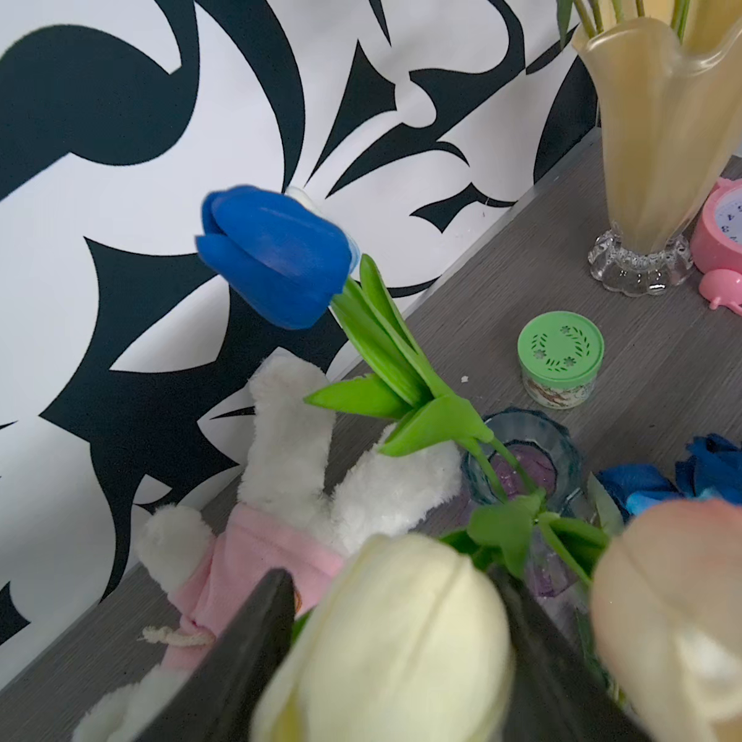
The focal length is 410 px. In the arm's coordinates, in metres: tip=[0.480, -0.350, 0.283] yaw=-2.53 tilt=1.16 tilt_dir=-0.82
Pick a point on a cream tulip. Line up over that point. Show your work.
Cream tulip: pixel (397, 668)
Going straight down, the gripper lands at: (382, 591)
Gap right in the picture ≈ 0.008 m
Gap up in the picture ≈ -0.014 m
Picture right, in the arm's axes = (cos(yaw), sin(yaw)) = (cos(-2.53), sin(-2.53)) = (-0.819, -0.574)
Picture up, in the arm's axes = (-sin(yaw), cos(yaw)) = (0.574, -0.819)
Move = gap right · picture right + gap up · picture up = 0.008 · (-0.819, -0.574) + (-0.014) · (0.574, -0.819) = (-0.015, 0.007) m
Target = tip + move = (0.480, -0.350) + (-0.015, 0.007) = (0.465, -0.343) m
Distance to move = √((-0.015)² + 0.007²) = 0.017 m
Already lined up (within 0.02 m)? 0.017 < 0.02, so yes
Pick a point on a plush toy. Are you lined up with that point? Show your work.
Plush toy: pixel (298, 529)
Going straight down, the gripper lands at: (382, 591)
Gap right in the picture ≈ -0.117 m
Gap up in the picture ≈ 0.075 m
Picture right, in the arm's axes = (cos(yaw), sin(yaw)) = (cos(-2.53), sin(-2.53)) = (-0.819, -0.574)
Picture up, in the arm's axes = (-sin(yaw), cos(yaw)) = (0.574, -0.819)
Move = gap right · picture right + gap up · picture up = -0.117 · (-0.819, -0.574) + 0.075 · (0.574, -0.819) = (0.139, 0.006) m
Target = tip + move = (0.480, -0.350) + (0.139, 0.006) = (0.619, -0.344) m
Distance to move = √(0.139² + 0.006²) = 0.139 m
Lined up (within 0.02 m)? 0.139 ≥ 0.02, so no
